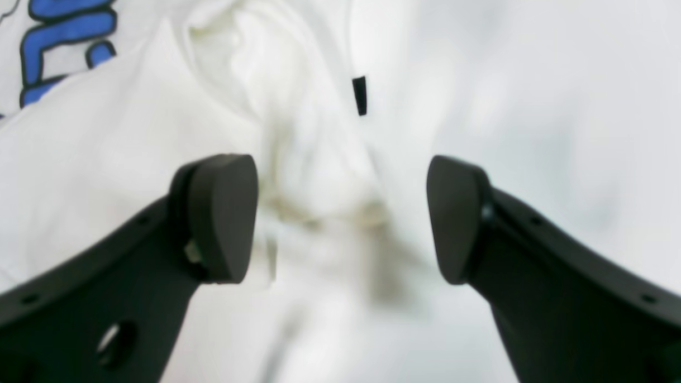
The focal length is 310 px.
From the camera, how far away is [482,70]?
0.173 meters

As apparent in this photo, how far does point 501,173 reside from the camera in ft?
0.554

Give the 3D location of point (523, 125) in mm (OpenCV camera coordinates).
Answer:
(100, -36, 168)

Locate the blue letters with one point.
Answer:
[65, 35]

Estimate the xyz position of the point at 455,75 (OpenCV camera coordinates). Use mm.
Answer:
(66, -67, 175)

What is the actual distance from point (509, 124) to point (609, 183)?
0.189 feet

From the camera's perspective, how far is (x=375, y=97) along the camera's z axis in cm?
18.2

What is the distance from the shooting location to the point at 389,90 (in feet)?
0.595

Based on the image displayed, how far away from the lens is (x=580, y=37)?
16.4cm

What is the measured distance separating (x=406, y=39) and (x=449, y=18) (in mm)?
26

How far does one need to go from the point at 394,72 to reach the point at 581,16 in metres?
0.104

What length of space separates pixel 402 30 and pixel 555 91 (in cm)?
9.1

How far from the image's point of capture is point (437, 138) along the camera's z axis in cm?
17.7

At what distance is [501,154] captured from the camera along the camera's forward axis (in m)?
0.170

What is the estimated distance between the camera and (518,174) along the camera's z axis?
0.167m
